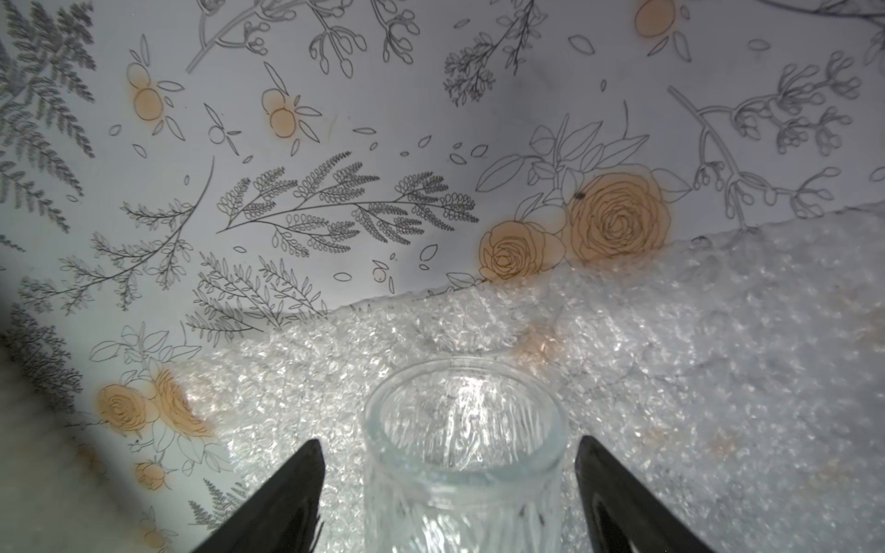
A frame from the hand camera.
To line the gripper up with the bubble wrap at (711, 358), it needs to move 4 inches to the right.
